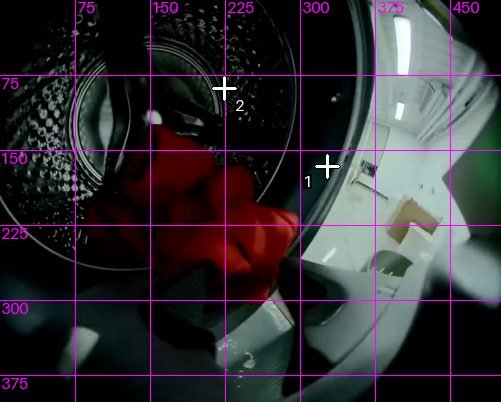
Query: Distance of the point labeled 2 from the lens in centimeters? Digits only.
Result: 33.0
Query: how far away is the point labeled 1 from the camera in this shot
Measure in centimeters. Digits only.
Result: 14.7
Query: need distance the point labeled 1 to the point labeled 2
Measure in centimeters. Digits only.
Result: 43.5
